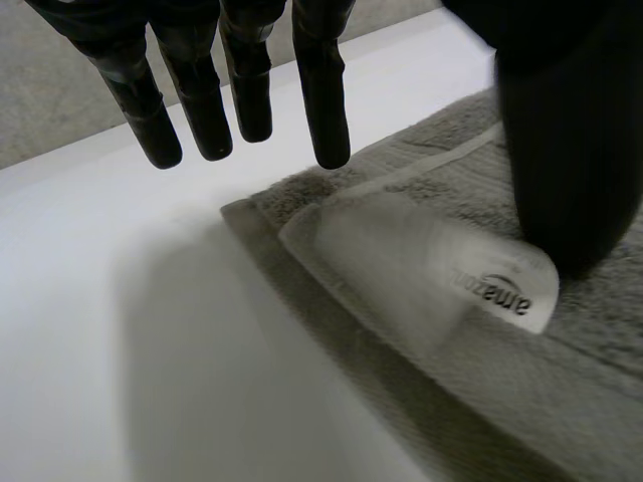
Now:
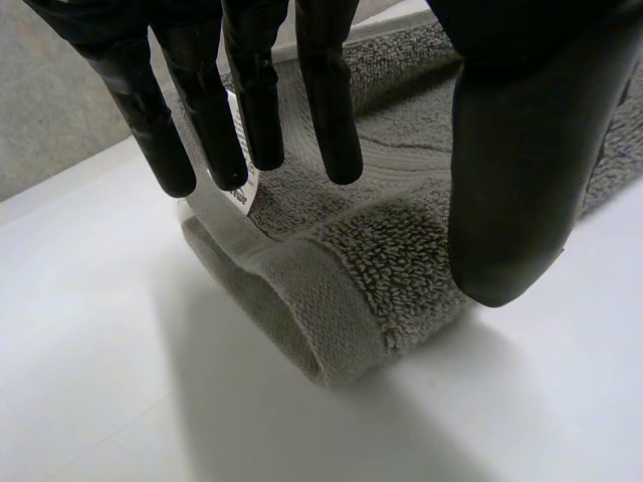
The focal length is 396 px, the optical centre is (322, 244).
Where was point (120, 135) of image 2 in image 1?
[64, 138]
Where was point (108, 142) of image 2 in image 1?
[48, 145]
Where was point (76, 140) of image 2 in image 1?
[7, 139]
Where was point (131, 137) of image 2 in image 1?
[76, 142]
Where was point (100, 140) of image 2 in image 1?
[39, 142]
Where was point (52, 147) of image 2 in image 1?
out of view
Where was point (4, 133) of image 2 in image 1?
out of view
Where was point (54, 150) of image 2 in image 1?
out of view
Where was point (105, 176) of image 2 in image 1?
[33, 188]
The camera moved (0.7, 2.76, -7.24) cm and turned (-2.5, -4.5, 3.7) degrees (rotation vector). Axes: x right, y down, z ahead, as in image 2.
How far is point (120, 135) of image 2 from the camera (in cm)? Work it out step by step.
Same point in image 1: (64, 138)
Lens distortion: small
Corrected for the turn = (64, 138) rotated by (2.5, 4.5, -3.7) degrees = (97, 140)
Shift in x = 97 − 120 = -23 px
Pixels from centre = 97 − 322 = -225 px
Depth = (focal length × move right − pixels from centre × move ahead) ÷ shift = (396 × 0.7 − (-225) × (-7.24)) ÷ (-23) = (277.2 − 1629) ÷ (-23) = -1351.8 ÷ (-23) = 58.8 cm
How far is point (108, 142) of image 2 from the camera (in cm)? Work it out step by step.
Same point in image 1: (48, 145)
Lens distortion: small
Corrected for the turn = (48, 145) rotated by (2.5, 4.5, -3.7) degrees = (83, 148)
Shift in x = 83 − 108 = -25 px
Pixels from centre = 83 − 322 = -239 px
Depth = (focal length × move right − pixels from centre × move ahead) ÷ shift = (396 × 0.7 − (-239) × (-7.24)) ÷ (-25) = (277.2 − 1730.36) ÷ (-25) = -1453.16 ÷ (-25) = 58.1 cm
